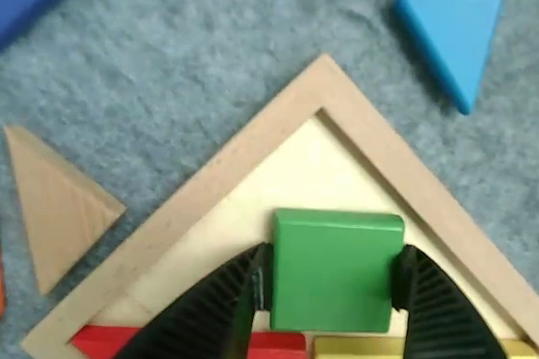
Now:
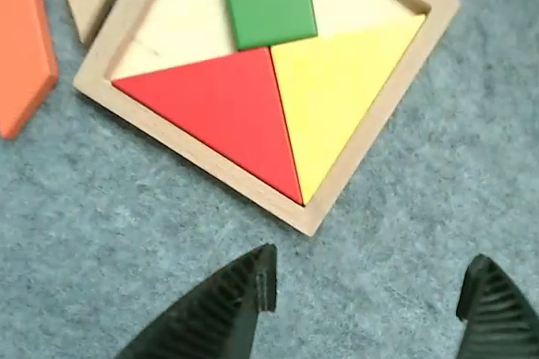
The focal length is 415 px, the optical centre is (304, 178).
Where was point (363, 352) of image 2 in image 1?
out of view
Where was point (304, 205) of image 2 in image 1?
out of view
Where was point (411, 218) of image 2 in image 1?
out of view
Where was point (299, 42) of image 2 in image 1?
[350, 357]
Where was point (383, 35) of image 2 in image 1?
out of view
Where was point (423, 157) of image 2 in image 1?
out of view
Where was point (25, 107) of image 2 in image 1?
out of view
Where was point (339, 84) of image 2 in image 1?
out of view
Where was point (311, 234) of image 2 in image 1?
out of view
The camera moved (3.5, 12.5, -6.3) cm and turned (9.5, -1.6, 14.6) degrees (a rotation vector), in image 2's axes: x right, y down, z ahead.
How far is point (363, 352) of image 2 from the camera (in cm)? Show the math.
Same point in image 1: out of view, so can't triangulate
Estimated depth: about 20.5 cm
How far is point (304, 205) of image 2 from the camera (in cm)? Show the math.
Same point in image 1: out of view, so can't triangulate
Estimated depth: about 18.7 cm
